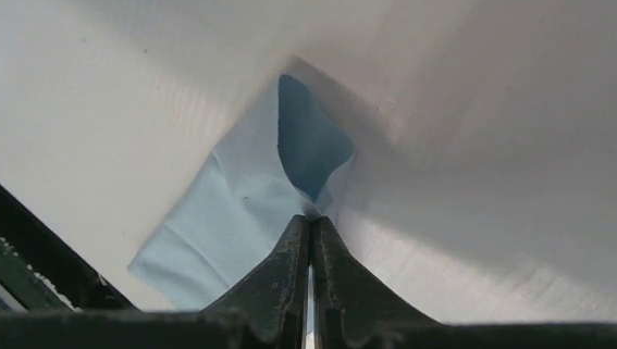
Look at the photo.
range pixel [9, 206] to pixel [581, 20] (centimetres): 31
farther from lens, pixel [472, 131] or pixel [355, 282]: pixel [472, 131]
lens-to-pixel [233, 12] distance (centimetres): 16
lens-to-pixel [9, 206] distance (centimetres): 29
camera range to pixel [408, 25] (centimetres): 13
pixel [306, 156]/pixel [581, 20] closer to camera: pixel [581, 20]
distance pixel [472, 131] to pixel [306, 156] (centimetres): 5
